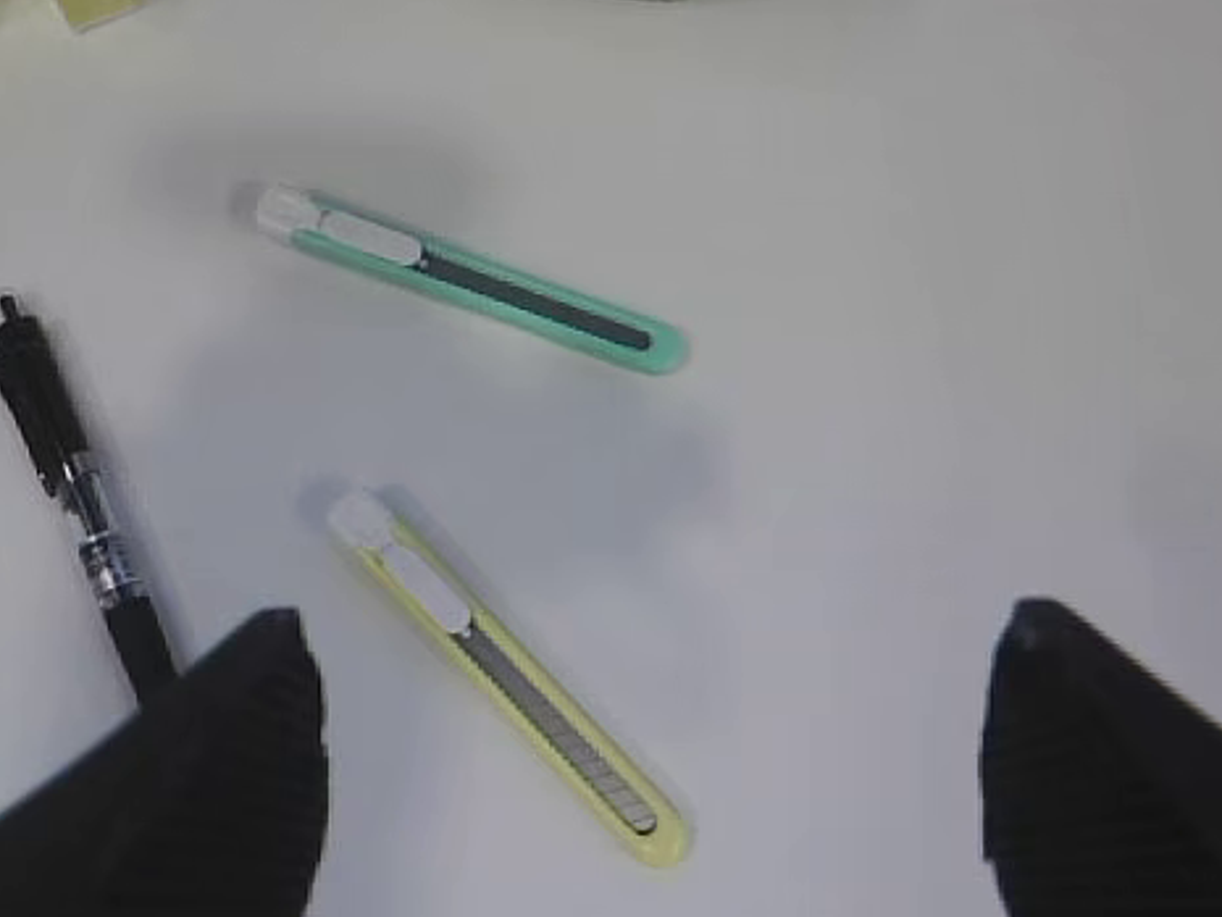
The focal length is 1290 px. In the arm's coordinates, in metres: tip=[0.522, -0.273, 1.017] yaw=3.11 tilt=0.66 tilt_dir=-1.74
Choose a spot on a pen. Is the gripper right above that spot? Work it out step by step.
Pen: at (22, 369)
Going straight down, the gripper lands at: (543, 657)
Offset right in the picture ≈ -0.140 m
Offset up in the picture ≈ 0.078 m
Picture right, in the arm's axes = (cos(yaw), sin(yaw)) = (cos(3.11), sin(3.11)) = (-1.000, 0.032)
Picture up, in the arm's axes = (-sin(yaw), cos(yaw)) = (-0.032, -1.000)
Move = offset right × picture right + offset up × picture up = -0.140 × (-1.000, 0.032) + 0.078 × (-0.032, -1.000) = (0.138, -0.082) m
New position = tip + move = (0.522, -0.273) + (0.138, -0.082) = (0.660, -0.355) m
Length of the move = √(0.138² + (-0.082)²) = 0.161 m
Lined up (within 0.02 m)? 0.161 ≥ 0.02, so no
